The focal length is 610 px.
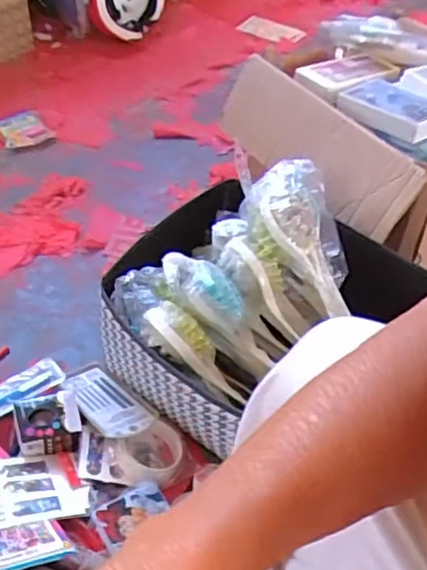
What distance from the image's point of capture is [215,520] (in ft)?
0.816

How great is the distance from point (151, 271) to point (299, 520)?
531 millimetres

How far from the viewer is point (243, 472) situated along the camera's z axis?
268mm

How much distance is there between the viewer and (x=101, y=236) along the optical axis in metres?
1.074

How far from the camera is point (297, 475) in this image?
262 mm

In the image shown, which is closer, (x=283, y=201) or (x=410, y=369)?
(x=410, y=369)

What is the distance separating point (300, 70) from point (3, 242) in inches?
21.83

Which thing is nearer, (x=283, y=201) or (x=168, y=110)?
(x=283, y=201)

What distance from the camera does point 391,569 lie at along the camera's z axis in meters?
0.381

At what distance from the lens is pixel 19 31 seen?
4.848ft

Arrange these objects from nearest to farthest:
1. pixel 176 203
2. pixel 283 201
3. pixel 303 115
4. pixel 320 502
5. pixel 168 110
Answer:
pixel 320 502 → pixel 283 201 → pixel 303 115 → pixel 176 203 → pixel 168 110

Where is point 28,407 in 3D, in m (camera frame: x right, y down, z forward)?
(-0.238, 0.158, 0.756)

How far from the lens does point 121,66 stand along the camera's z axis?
1.430 metres

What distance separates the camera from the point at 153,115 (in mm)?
1289

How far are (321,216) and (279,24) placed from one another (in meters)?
0.945

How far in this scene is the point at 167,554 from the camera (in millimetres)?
238

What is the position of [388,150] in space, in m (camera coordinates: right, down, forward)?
(0.223, -0.172, 0.857)

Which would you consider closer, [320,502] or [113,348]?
[320,502]

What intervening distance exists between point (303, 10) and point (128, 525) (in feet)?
4.718

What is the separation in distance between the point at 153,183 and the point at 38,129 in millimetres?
284

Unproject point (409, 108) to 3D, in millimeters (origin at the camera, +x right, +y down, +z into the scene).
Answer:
(256, -233, 887)

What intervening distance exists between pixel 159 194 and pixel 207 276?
0.487 m

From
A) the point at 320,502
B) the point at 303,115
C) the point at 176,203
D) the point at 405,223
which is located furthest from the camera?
the point at 176,203
